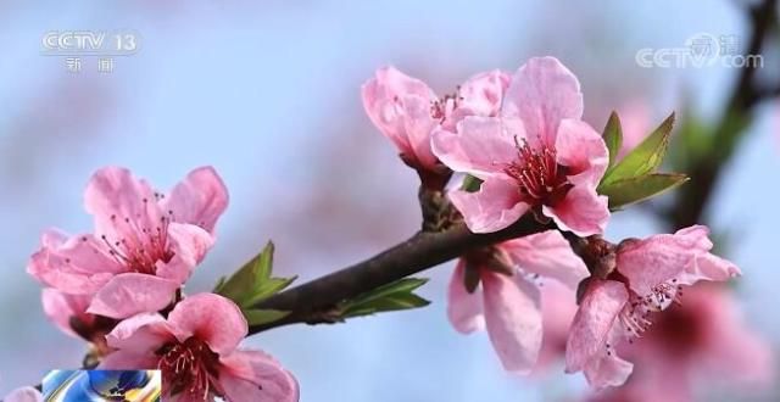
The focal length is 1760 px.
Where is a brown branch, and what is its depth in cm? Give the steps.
Location: (384, 269)
Edge pixels: (250, 330), (533, 216)
Size in pixels = √((533 - 250)² + (330 - 216)²) = 305 px
Physical size ≈ 5.5 cm
Depth = focal length · physical size / size in pixels = 1760 · 5.5 / 305 = 31.7 cm
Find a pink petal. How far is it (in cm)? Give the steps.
Location: (513, 319)
Edge pixels: (502, 274), (524, 372)
Size in pixels = √((524 - 502)² + (372 - 274)²) = 100 px
Physical size ≈ 1.9 cm
Depth = focal length · physical size / size in pixels = 1760 · 1.9 / 100 = 33.4 cm
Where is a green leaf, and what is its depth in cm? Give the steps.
Location: (640, 188)
Edge pixels: (599, 193), (686, 177)
Size in pixels = √((686 - 599)² + (193 - 177)²) = 88 px
Physical size ≈ 1.5 cm
Depth = focal length · physical size / size in pixels = 1760 · 1.5 / 88 = 30.0 cm
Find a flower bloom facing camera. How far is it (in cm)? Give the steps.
Location: (134, 243)
Edge pixels: (46, 284), (227, 194)
Size in pixels = √((227 - 46)² + (284 - 194)²) = 202 px
Physical size ≈ 3.8 cm
Depth = focal length · physical size / size in pixels = 1760 · 3.8 / 202 = 33.1 cm
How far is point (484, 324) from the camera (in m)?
0.345
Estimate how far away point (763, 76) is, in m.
0.499
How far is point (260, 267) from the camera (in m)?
0.320
